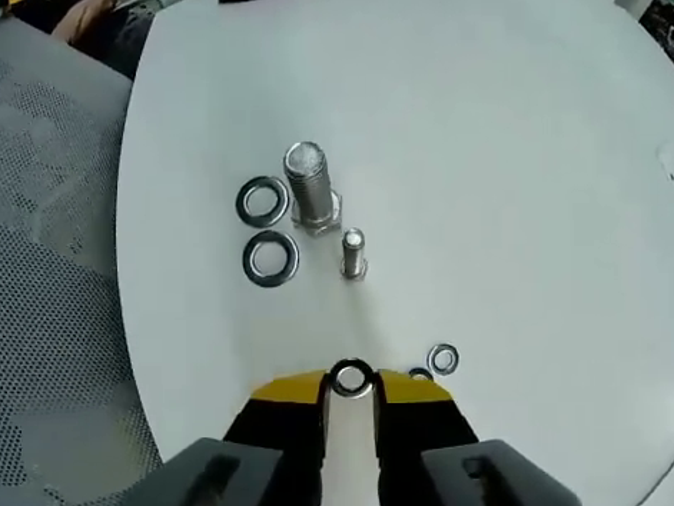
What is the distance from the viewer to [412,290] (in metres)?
0.174

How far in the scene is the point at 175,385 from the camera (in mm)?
164

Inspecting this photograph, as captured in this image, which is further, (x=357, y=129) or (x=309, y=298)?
(x=357, y=129)

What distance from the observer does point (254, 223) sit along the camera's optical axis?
7.42 inches

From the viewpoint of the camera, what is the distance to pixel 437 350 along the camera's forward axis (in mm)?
164

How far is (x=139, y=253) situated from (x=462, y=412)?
243mm

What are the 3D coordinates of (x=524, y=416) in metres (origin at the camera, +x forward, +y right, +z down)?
(0.148, 0.121, 0.109)

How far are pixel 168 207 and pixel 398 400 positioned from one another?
0.197 metres

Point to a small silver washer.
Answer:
(351, 379)

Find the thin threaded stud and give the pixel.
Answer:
[354, 252]

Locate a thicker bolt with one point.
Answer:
(311, 185)

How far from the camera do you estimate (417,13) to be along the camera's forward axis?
24.7 cm

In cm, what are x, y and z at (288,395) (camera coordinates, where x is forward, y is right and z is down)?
(9.1, -1.6, 4.7)

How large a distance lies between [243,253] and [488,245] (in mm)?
156

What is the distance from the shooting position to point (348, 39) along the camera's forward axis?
23.4 cm

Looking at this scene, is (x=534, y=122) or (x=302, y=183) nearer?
(x=302, y=183)

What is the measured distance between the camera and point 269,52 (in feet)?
0.770

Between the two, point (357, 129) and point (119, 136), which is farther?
point (119, 136)

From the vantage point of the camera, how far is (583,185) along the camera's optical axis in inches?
7.38

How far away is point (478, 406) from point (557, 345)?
0.231ft
